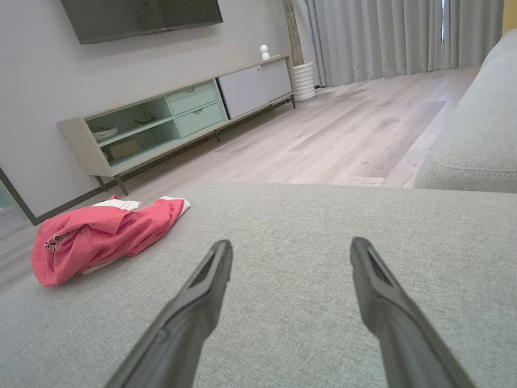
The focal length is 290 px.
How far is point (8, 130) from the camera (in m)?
1.567
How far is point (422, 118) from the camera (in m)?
1.725
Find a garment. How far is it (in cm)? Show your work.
Location: (96, 237)
Edges: (98, 203), (119, 258)
Size in the image = sqrt((119 - 98)^2 + (258 - 203)^2) = 59 px
Physical size ≈ 7.0 cm
Distance = focal length * physical size / size in the image = 290 * 7.0 / 59 = 34.4 cm
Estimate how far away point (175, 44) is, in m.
2.236
